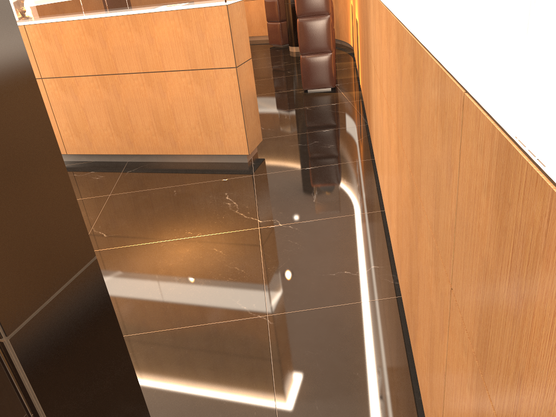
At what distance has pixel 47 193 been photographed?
1388 mm

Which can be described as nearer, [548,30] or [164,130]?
[548,30]

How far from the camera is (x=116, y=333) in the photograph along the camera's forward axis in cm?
172

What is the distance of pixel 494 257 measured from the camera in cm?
87

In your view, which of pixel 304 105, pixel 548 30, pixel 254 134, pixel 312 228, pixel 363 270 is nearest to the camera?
pixel 548 30

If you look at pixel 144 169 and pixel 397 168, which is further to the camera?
pixel 144 169

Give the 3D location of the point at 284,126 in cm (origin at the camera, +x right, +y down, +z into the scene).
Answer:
(8, -97, 565)

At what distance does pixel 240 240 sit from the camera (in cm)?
343

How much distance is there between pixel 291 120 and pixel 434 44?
452cm

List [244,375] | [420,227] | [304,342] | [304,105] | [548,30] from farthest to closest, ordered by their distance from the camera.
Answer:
1. [304,105]
2. [304,342]
3. [244,375]
4. [420,227]
5. [548,30]

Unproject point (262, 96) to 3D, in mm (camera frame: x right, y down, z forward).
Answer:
(-226, -1635, 7020)

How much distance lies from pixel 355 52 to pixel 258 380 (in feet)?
21.3

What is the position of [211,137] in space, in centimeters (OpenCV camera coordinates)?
(-65, -69, 467)

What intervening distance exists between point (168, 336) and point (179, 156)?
2.68 metres

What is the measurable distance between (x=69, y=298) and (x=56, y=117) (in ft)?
13.7

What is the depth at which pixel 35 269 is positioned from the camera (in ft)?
4.44

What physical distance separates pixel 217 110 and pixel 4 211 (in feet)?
11.2

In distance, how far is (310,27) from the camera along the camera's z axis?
6501mm

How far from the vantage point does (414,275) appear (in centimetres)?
197

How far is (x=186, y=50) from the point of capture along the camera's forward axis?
433 centimetres

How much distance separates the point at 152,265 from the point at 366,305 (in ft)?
4.87

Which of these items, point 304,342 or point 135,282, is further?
point 135,282

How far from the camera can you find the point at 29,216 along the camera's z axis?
1328 millimetres
